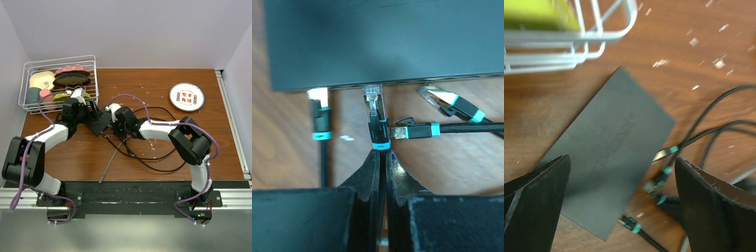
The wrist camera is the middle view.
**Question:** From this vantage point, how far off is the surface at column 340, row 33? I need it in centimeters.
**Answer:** 13 centimeters.

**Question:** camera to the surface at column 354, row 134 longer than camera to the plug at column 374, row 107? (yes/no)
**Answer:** Yes.

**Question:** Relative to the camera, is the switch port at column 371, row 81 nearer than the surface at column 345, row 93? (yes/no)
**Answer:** Yes.

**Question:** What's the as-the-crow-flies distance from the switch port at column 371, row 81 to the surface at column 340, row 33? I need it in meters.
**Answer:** 0.04 meters.

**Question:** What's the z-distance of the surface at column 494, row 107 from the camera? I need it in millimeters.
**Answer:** 139 millimeters.

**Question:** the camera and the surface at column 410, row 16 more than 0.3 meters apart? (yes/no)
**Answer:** No.

